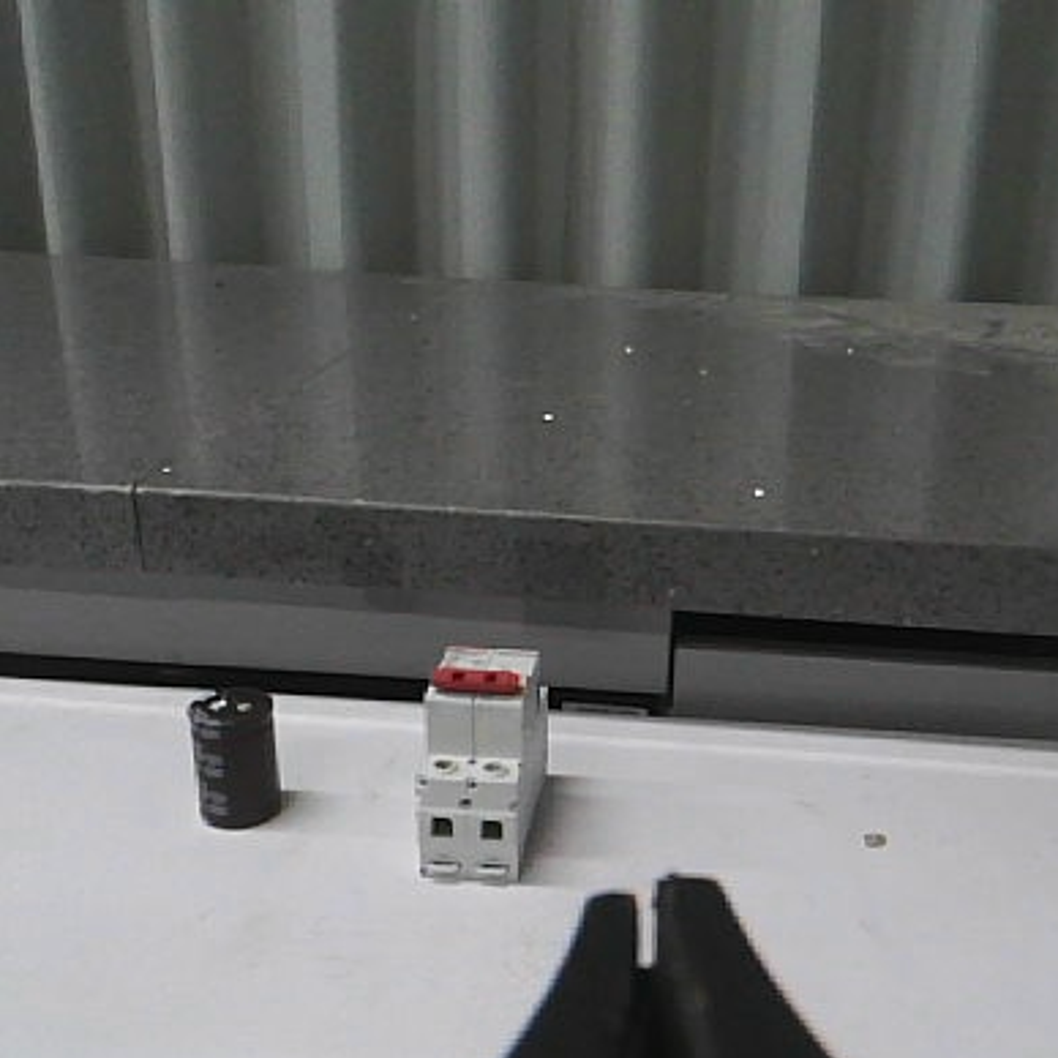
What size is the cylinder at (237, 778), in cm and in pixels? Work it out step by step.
Physical size ≈ 5.3 cm
Opposite edges: (228, 690), (242, 828)
Apparent size = √((242 - 228)² + (828 - 690)²) = 139 px
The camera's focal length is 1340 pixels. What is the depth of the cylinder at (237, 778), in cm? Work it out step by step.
Distance from the camera = focal length × physical size / apparent size = 1340 × 5.3 / 139 = 51.1 cm
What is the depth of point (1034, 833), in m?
0.53
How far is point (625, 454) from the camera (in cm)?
64.3
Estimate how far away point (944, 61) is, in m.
0.99
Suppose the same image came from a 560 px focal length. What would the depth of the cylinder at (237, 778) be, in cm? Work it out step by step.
Distance from the camera = focal length × physical size / apparent size = 560 × 5.3 / 139 = 21.4 cm
